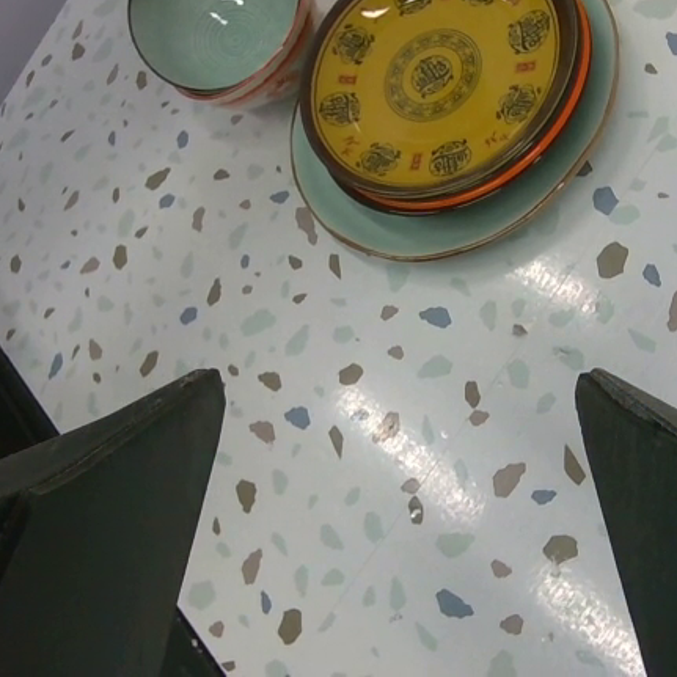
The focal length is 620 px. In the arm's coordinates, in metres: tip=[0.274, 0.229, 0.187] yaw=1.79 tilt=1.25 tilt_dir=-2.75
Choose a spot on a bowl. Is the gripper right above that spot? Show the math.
Bowl: at (212, 21)
Where the gripper would land: (562, 453)
Offset right in the image ≈ -0.190 m
Offset up in the image ≈ 0.281 m
Image right, in the arm's axes = (cos(yaw), sin(yaw)) = (cos(1.79), sin(1.79)) = (-0.217, 0.976)
Image up, in the arm's axes = (-sin(yaw), cos(yaw)) = (-0.976, -0.217)
Move = offset right × image right + offset up × image up = -0.190 × (-0.217, 0.976) + 0.281 × (-0.976, -0.217) = (-0.233, -0.246) m
Target = tip + move = (0.274, 0.229) + (-0.233, -0.246) = (0.041, -0.017) m
Distance to move = √((-0.233)² + (-0.246)²) = 0.339 m
Lined up (within 0.02 m)? 0.339 ≥ 0.02, so no
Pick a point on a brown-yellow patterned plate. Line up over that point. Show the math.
Brown-yellow patterned plate: at (440, 65)
Where the gripper would land: (562, 453)
Offset right in the image ≈ -0.035 m
Offset up in the image ≈ 0.199 m
Image right, in the arm's axes = (cos(yaw), sin(yaw)) = (cos(1.79), sin(1.79)) = (-0.217, 0.976)
Image up, in the arm's axes = (-sin(yaw), cos(yaw)) = (-0.976, -0.217)
Move = offset right × image right + offset up × image up = -0.035 × (-0.217, 0.976) + 0.199 × (-0.976, -0.217) = (-0.187, -0.077) m
Target = tip + move = (0.274, 0.229) + (-0.187, -0.077) = (0.087, 0.152) m
Distance to move = √((-0.187)² + (-0.077)²) = 0.202 m
Lined up to begin with (within 0.02 m)? 0.202 ≥ 0.02, so no
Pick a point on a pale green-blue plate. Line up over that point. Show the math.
Pale green-blue plate: at (387, 236)
Where the gripper would land: (562, 453)
Offset right in the image ≈ -0.080 m
Offset up in the image ≈ 0.118 m
Image right, in the arm's axes = (cos(yaw), sin(yaw)) = (cos(1.79), sin(1.79)) = (-0.217, 0.976)
Image up, in the arm's axes = (-sin(yaw), cos(yaw)) = (-0.976, -0.217)
Move = offset right × image right + offset up × image up = -0.080 × (-0.217, 0.976) + 0.118 × (-0.976, -0.217) = (-0.098, -0.104) m
Target = tip + move = (0.274, 0.229) + (-0.098, -0.104) = (0.176, 0.125) m
Distance to move = √((-0.098)² + (-0.104)²) = 0.143 m
Lined up to begin with (within 0.02 m)? 0.143 ≥ 0.02, so no
